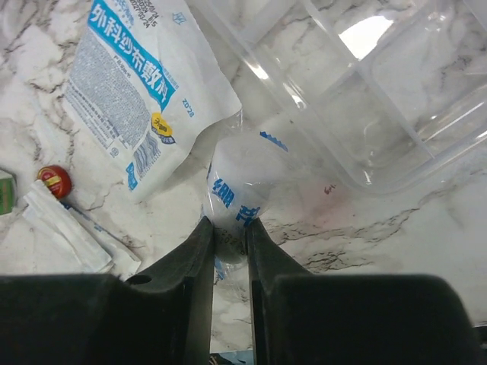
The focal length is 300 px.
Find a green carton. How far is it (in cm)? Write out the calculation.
Position in the image: (7, 182)
Opposite edges: (7, 172), (7, 213)
Size in pixels = 213 - 172 = 41 px
Physical size ~ 3.5 cm
Distance = focal length * physical size / size in pixels = 300 * 3.5 / 41 = 25.6 cm
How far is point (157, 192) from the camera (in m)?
0.21
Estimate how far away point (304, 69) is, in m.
0.16
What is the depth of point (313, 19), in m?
0.15
